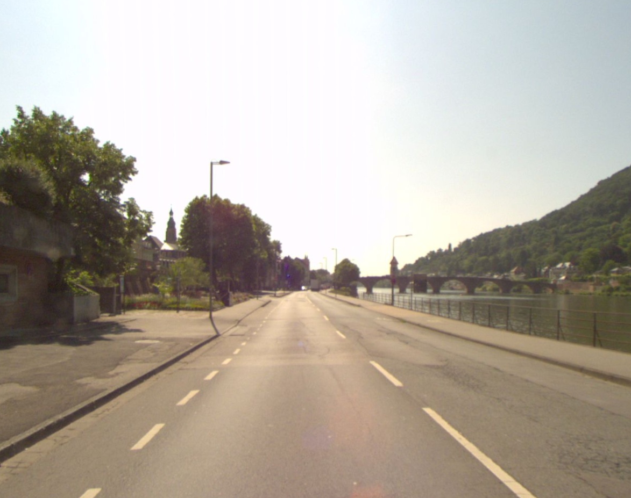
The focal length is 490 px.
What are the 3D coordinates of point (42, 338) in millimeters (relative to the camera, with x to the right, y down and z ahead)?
(-8304, 2725, 14282)

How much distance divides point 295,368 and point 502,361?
5.86 m

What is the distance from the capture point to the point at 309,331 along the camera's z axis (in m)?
20.4

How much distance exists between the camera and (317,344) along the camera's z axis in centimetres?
1550

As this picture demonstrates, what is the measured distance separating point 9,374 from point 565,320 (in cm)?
1586

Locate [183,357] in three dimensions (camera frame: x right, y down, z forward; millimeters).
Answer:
(-3412, 2817, 12242)

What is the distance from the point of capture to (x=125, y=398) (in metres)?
7.91

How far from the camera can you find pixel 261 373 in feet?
32.8

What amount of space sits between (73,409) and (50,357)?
202 inches

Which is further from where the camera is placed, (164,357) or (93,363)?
(164,357)

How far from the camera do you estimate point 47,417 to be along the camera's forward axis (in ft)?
20.4

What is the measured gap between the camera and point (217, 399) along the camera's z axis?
7.55 meters

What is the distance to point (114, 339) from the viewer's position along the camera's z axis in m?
15.4

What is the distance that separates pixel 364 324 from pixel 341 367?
46.0 ft

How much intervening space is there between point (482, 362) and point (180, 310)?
73.3 ft

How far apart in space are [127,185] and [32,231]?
204 inches

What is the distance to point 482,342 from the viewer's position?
16851 mm

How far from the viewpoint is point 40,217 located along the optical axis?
597 inches

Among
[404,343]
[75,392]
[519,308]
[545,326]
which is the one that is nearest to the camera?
[75,392]

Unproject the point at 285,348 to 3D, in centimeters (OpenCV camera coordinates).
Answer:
(-90, 299, 1424)

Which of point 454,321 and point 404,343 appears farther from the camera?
point 454,321

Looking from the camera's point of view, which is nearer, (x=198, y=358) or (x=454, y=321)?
(x=198, y=358)

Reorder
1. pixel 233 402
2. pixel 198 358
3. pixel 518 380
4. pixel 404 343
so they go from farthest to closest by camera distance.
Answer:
1. pixel 404 343
2. pixel 198 358
3. pixel 518 380
4. pixel 233 402
